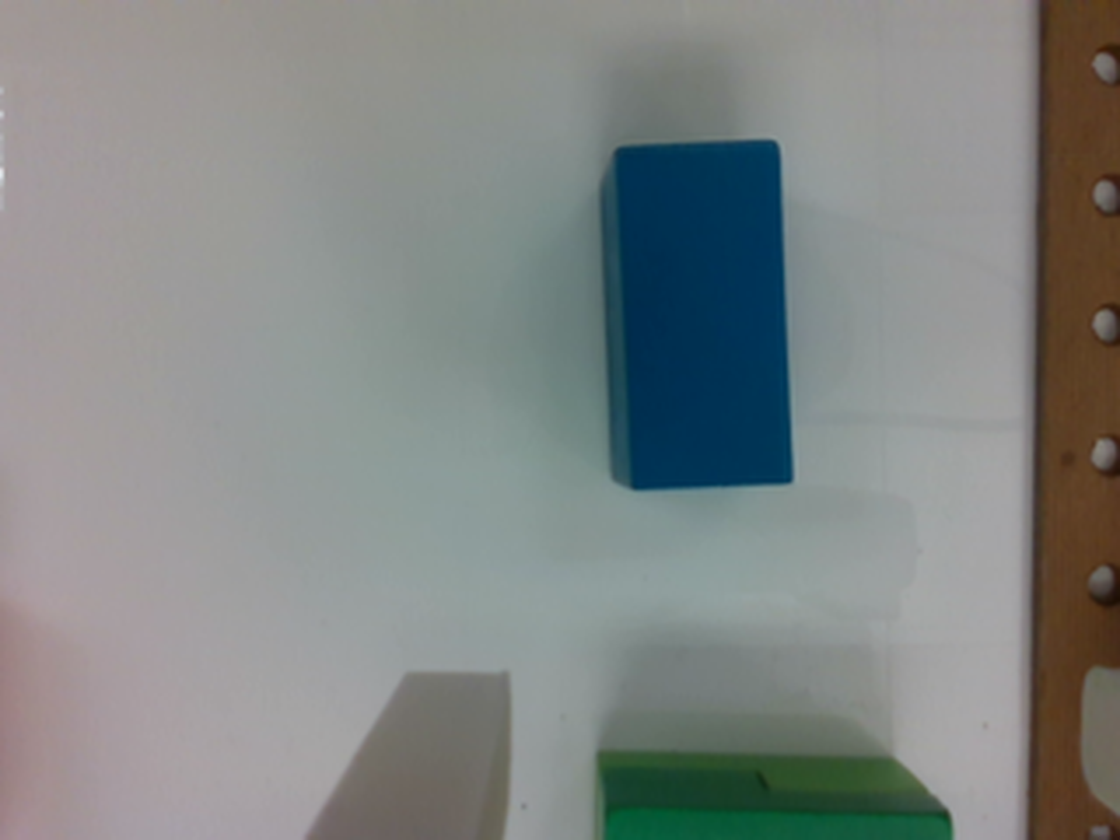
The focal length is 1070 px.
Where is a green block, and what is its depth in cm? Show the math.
Location: (656, 796)
Edge pixels: (600, 796), (929, 796)
Apparent span = 929 - 600 = 329 px
Real span ~ 5.8 cm
Distance from the camera = focal length * real span / apparent span = 1070 * 5.8 / 329 = 18.9 cm
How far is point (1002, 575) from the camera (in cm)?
21.3
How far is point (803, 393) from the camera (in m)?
0.213
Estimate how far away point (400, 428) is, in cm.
21.2
